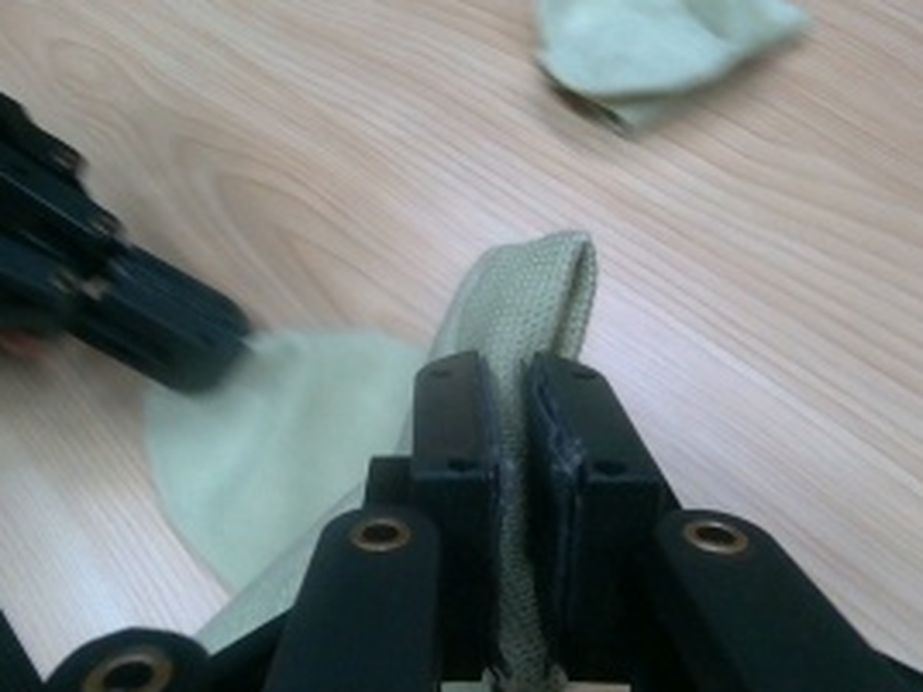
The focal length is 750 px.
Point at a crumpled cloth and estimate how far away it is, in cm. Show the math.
Pixel: (656, 29)
Edges: (538, 51), (776, 51)
Size in the image = 776 - 538 = 238 px
Physical size ≈ 8.2 cm
Depth = focal length · physical size / size in the image = 750 · 8.2 / 238 = 25.8 cm
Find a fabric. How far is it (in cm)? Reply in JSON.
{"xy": [535, 318], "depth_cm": 10.1}
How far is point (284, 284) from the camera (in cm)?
23.0
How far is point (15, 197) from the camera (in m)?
0.186
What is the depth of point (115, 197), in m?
0.259
